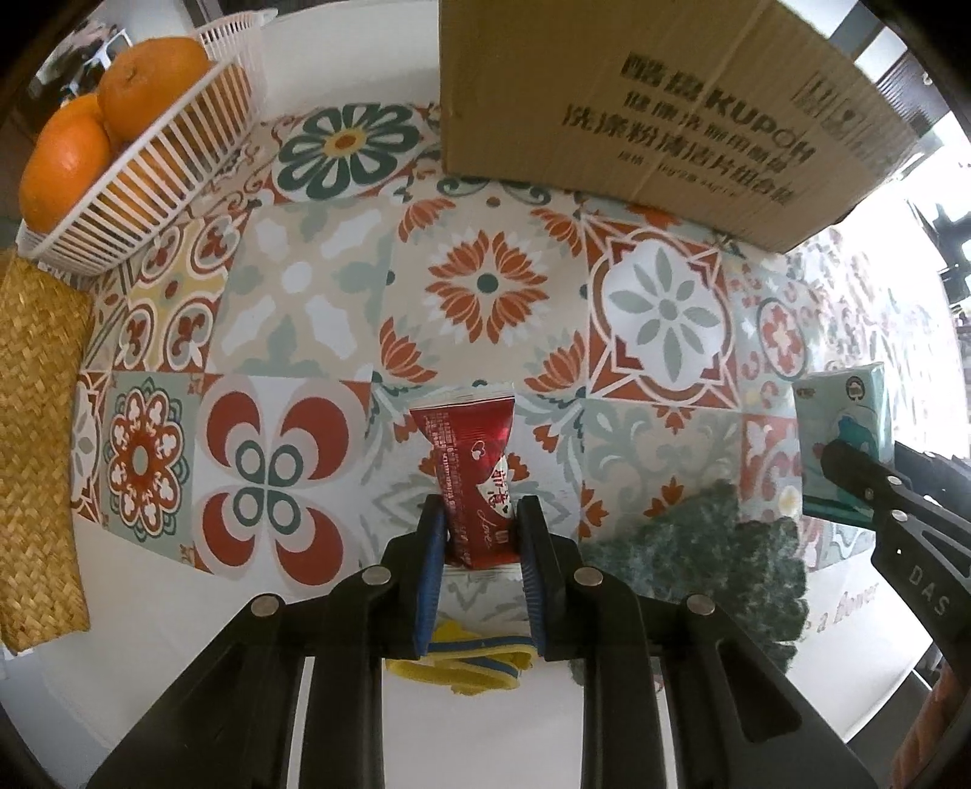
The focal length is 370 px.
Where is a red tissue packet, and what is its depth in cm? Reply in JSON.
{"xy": [466, 425], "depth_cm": 11.5}
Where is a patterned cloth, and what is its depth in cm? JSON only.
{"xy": [335, 280], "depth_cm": 16.0}
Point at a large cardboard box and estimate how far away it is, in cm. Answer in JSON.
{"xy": [743, 146], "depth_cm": 10.5}
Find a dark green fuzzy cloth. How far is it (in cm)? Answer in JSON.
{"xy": [696, 546], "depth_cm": 13.0}
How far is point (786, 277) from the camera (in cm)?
18.2
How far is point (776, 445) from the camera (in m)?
0.164
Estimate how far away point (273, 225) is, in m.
0.163
